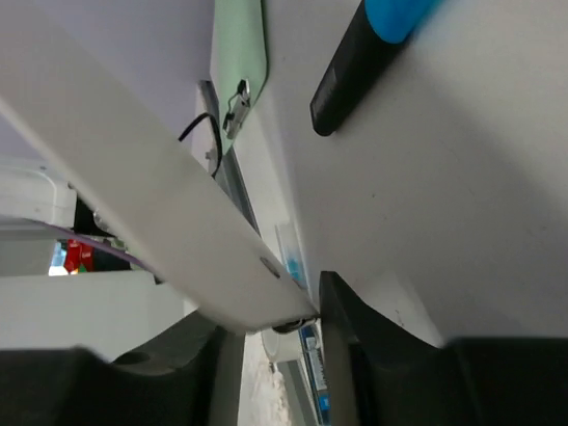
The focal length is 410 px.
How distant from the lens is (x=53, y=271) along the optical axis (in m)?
2.87

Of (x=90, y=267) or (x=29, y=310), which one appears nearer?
(x=29, y=310)

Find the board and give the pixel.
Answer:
(126, 162)

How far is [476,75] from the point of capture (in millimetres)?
122

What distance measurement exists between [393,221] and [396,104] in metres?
0.05

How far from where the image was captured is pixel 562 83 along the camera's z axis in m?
0.10

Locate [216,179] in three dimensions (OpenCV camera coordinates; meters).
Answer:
(-0.085, -0.043, 0.519)

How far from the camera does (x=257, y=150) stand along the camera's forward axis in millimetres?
370

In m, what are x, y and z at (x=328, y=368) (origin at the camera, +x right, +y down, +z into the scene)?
(0.012, 0.042, 0.110)

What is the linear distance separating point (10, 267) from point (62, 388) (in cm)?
339.4

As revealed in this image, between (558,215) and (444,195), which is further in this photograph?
(444,195)

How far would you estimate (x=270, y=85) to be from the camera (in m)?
0.33

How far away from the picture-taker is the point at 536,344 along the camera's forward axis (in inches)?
1.34

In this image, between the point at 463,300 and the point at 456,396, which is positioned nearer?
the point at 456,396

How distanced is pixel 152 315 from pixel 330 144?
2818 mm

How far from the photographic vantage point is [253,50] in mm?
368

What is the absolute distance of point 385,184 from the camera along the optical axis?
170 mm

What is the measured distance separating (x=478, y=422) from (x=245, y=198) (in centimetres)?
38.9
